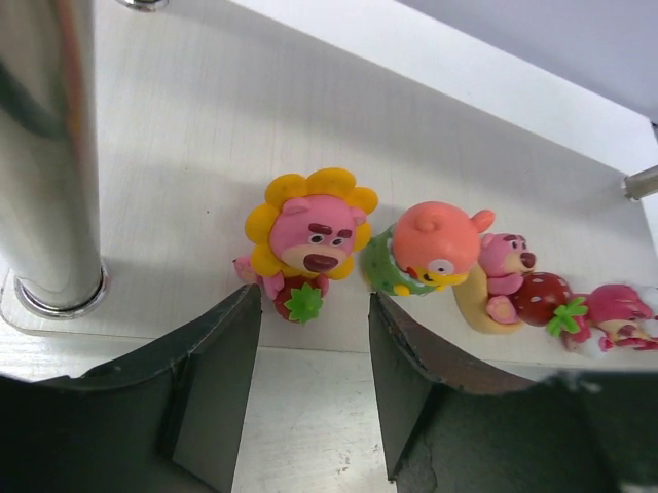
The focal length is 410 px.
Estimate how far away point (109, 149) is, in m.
0.178
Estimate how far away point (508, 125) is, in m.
0.333
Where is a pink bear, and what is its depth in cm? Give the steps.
Pixel: (506, 259)
Edges: (506, 234), (506, 323)
Span in the image = 323 − 234 = 89 px
Physical span ≈ 5.2 cm
Depth = focal length × physical span ÷ span in the image = 410 × 5.2 ÷ 89 = 24.0 cm
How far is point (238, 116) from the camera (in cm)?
21.5
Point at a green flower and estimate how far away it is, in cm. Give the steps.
Pixel: (562, 320)
Edges: (547, 330), (587, 309)
Span in the image = √((587 − 547)² + (330 − 309)²) = 45 px
Physical span ≈ 2.4 cm
Depth = focal length × physical span ÷ span in the image = 410 × 2.4 ÷ 45 = 21.9 cm
